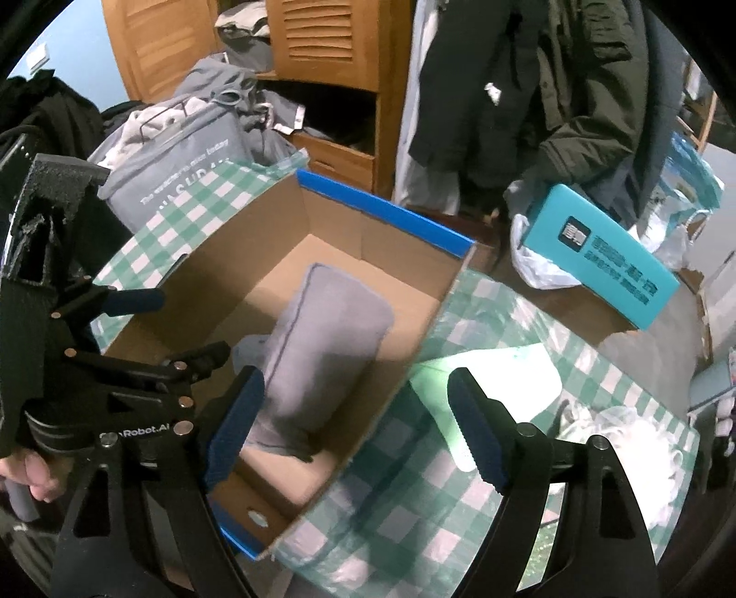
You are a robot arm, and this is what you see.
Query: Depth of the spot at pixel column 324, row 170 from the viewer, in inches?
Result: 35.2in.
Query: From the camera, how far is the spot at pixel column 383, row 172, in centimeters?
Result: 79.3cm.
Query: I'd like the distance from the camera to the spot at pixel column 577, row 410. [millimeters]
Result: 228mm.
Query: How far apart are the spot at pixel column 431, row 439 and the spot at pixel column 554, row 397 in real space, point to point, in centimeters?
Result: 16.8cm.
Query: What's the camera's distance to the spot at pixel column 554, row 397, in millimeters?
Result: 264mm.
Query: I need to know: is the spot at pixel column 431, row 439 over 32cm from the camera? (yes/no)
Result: No.
